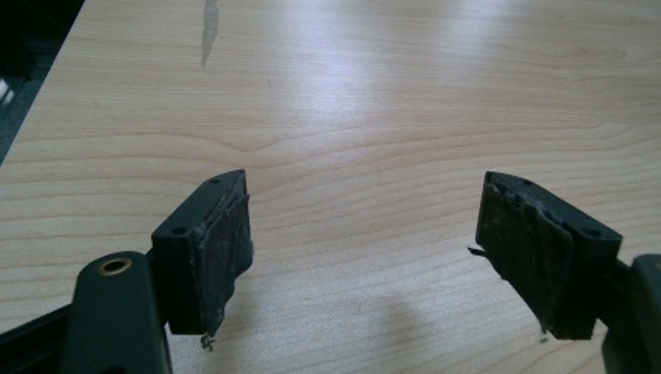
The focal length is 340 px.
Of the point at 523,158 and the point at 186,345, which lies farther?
the point at 523,158

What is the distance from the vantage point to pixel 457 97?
0.205m

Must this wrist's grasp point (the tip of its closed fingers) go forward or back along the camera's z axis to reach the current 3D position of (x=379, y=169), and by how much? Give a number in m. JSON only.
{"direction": "forward", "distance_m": 0.045}

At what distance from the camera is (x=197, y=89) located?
0.553ft

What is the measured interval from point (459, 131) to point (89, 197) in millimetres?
173

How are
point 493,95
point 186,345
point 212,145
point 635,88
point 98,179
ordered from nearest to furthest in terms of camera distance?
point 186,345, point 98,179, point 212,145, point 493,95, point 635,88

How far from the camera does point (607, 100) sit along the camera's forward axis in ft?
0.769

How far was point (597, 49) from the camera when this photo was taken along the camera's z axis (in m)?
0.288

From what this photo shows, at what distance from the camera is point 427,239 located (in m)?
0.137

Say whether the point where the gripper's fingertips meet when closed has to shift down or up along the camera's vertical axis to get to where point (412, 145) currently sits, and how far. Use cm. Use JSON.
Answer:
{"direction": "up", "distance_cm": 2.3}

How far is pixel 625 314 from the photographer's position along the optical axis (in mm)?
61

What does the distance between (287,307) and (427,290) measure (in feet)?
0.167

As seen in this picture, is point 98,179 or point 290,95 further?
point 290,95

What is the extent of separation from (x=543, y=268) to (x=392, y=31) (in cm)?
21.3

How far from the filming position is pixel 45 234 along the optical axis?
112 millimetres

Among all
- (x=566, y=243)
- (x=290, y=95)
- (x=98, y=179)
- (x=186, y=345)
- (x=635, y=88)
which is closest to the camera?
(x=566, y=243)

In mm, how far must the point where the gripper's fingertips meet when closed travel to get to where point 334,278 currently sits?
33

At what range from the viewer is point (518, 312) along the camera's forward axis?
12.3cm

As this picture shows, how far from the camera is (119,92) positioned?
0.158 m

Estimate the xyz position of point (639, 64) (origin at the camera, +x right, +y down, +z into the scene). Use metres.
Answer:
(0.260, -0.103, 0.283)

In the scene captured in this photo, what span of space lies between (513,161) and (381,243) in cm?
9.5

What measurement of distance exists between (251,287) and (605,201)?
0.176 metres

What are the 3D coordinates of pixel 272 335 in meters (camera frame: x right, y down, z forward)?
(-0.018, 0.046, 0.105)

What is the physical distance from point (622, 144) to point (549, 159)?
0.209 feet

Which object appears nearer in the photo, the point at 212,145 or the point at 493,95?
the point at 212,145

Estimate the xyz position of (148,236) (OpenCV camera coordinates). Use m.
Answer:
(-0.063, 0.017, 0.118)

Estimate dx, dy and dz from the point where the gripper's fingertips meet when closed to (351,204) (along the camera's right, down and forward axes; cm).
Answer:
(-0.1, 0.5, 2.9)
